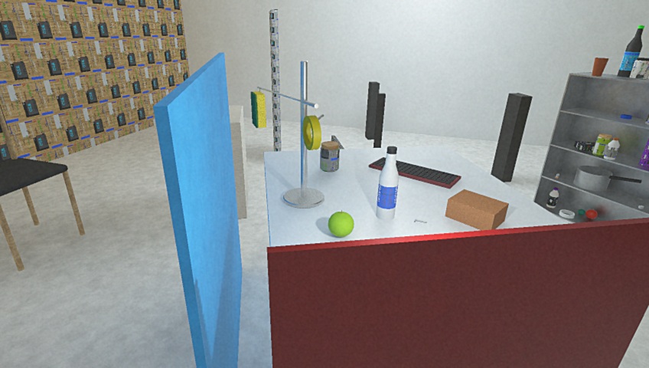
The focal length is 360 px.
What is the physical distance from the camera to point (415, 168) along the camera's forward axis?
1.530 meters

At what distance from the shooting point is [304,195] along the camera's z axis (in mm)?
1246

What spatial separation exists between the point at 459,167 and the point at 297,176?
0.721 m

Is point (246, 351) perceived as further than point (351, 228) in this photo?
Yes

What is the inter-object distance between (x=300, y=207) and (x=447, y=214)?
18.83 inches

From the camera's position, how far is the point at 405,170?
1.494m

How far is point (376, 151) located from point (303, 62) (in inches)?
31.22

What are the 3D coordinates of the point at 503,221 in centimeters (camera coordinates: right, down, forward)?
(56.6, 11.7, 114.1)

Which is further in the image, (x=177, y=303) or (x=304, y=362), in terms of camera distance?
(x=177, y=303)

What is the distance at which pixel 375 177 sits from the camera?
1.463 m

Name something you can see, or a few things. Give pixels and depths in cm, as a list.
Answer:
- keyboard [420,173]: 146.7 cm
- box [476,210]: 109.0 cm
- bottle [388,186]: 109.3 cm
- sponge [258,109]: 109.1 cm

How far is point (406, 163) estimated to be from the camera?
61.84 inches

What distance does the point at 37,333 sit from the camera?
1556 mm

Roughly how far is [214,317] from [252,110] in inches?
23.89

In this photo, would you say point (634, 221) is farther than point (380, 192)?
No

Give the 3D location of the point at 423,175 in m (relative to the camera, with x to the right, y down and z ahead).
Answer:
(0.397, -0.032, 1.445)

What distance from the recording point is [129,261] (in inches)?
80.45

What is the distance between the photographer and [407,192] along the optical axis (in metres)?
1.340
